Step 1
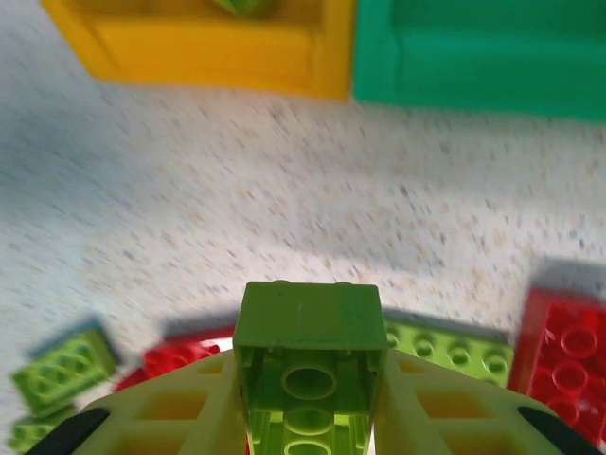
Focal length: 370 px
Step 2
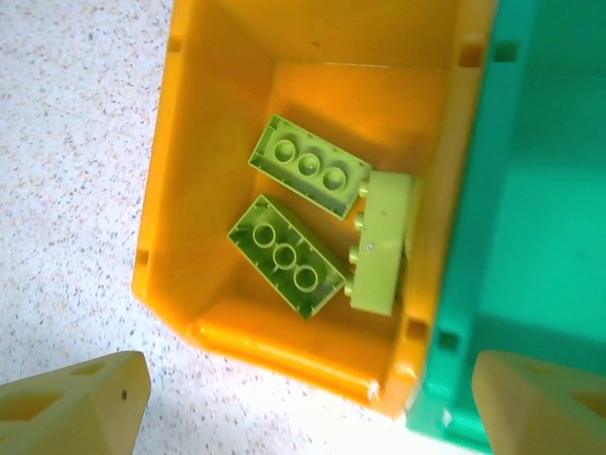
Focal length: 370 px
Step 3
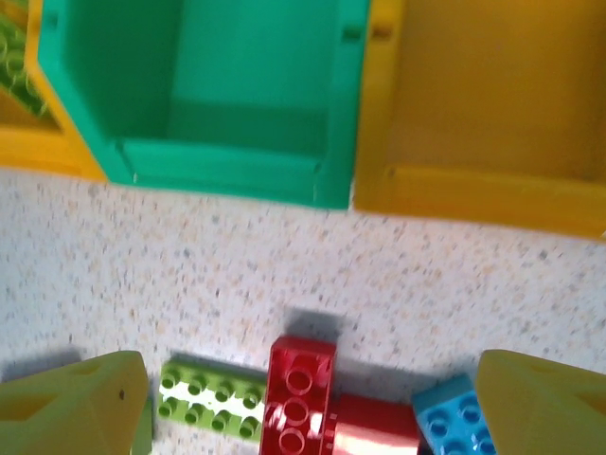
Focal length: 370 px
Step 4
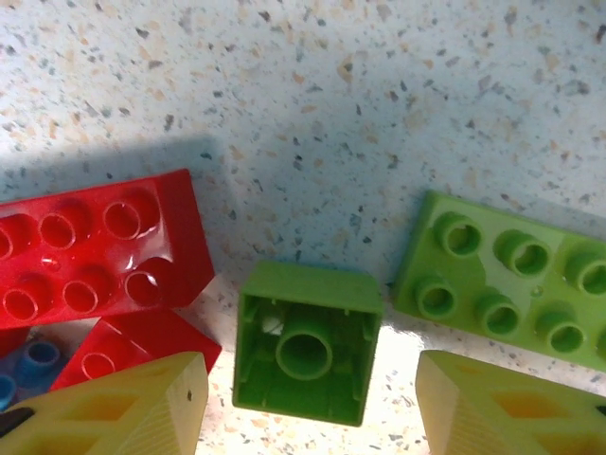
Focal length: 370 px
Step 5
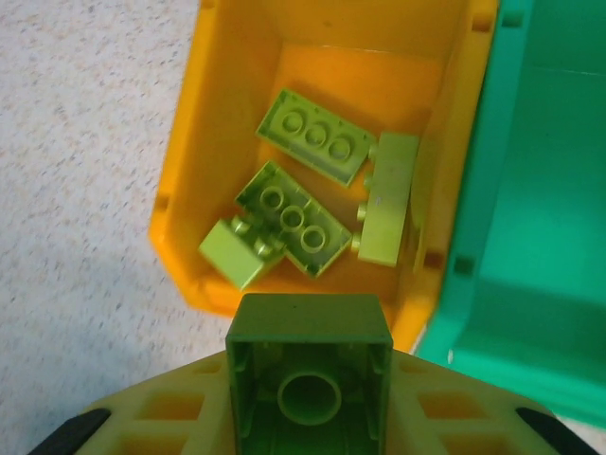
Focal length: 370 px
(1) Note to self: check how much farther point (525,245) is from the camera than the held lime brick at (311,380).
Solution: 11.3 cm
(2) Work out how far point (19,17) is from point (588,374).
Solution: 43.1 cm
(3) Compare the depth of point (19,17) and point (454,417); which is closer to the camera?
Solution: point (454,417)
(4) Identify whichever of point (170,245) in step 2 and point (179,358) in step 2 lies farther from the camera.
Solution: point (179,358) in step 2
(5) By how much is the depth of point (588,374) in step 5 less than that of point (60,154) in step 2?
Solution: 12.0 cm
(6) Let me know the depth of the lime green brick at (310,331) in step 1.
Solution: 8.2 cm
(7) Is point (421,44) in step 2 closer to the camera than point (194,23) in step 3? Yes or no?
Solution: yes
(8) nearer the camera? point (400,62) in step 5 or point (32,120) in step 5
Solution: point (400,62) in step 5
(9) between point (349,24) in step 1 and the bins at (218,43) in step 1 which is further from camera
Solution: the bins at (218,43) in step 1
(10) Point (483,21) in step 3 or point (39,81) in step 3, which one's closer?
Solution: point (39,81) in step 3
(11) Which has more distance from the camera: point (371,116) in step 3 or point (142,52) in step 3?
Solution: point (142,52) in step 3
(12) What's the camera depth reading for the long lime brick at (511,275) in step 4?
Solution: 8.9 cm
